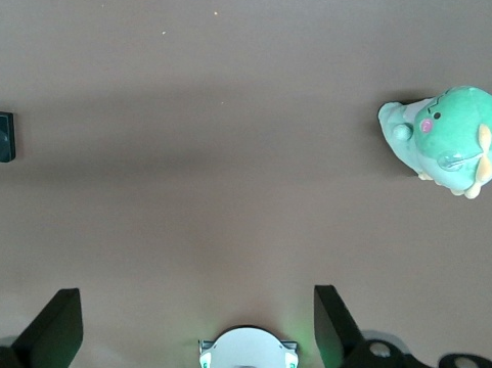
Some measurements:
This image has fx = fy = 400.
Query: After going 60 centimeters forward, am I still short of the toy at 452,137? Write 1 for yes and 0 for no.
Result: 0
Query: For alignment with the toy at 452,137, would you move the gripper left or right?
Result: right
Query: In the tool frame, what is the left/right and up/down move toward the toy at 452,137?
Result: 27.1 centimeters right / 4.1 centimeters up
